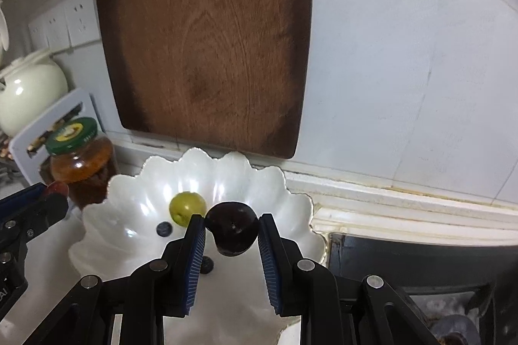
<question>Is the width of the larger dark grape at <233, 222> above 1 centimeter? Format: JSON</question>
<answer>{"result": true}</answer>
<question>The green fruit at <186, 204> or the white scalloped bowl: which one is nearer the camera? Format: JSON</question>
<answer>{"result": "white scalloped bowl"}</answer>
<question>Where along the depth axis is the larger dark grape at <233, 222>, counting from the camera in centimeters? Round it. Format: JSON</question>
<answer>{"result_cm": 11}</answer>
